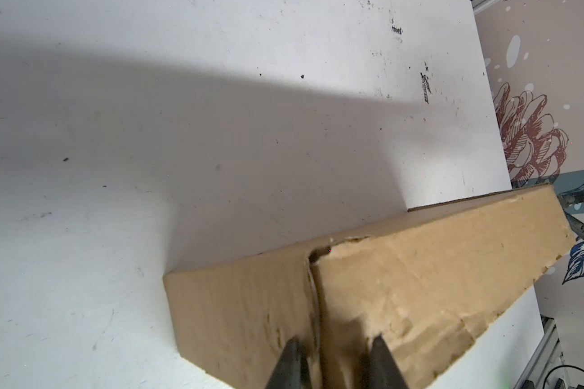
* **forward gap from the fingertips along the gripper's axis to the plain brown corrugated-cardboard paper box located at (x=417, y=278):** 3 cm
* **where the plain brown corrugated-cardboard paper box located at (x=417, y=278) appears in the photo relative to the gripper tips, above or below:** above
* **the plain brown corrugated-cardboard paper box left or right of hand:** right
